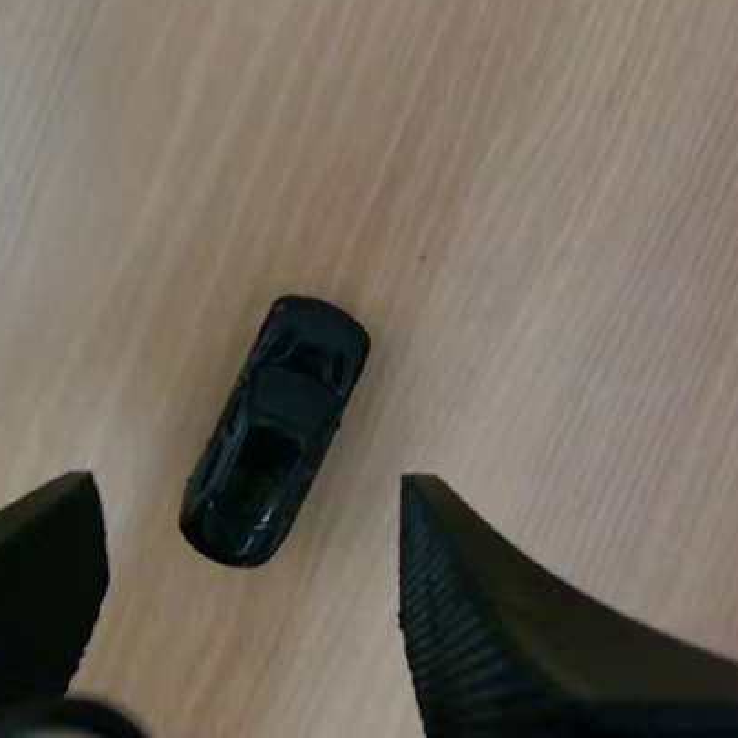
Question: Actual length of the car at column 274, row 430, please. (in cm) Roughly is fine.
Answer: 7 cm

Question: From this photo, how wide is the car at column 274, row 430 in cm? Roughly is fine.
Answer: 3 cm

